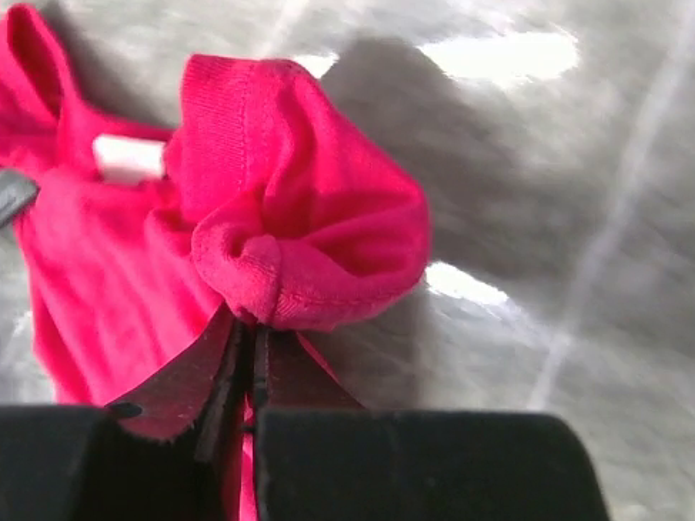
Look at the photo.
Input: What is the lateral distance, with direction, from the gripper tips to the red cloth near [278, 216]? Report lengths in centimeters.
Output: Right by 0.6 cm.
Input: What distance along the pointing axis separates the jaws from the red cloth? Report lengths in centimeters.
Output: 1.1 cm.
